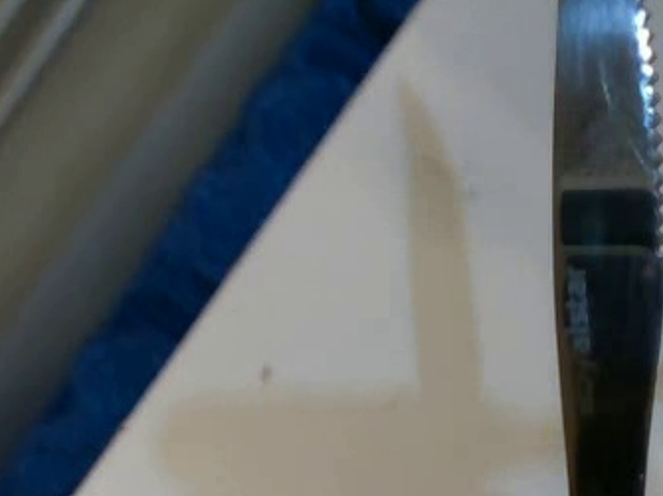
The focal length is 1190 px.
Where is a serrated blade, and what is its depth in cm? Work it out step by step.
Position in the image: (608, 165)
Edge pixels: (555, 224), (660, 224)
Apparent span = 660 - 555 = 105 px
True span ≈ 1.3 cm
Distance = focal length * true span / apparent span = 1190 * 1.3 / 105 = 14.7 cm
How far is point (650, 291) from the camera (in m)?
0.153
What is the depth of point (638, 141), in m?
0.148
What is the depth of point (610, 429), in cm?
16.3
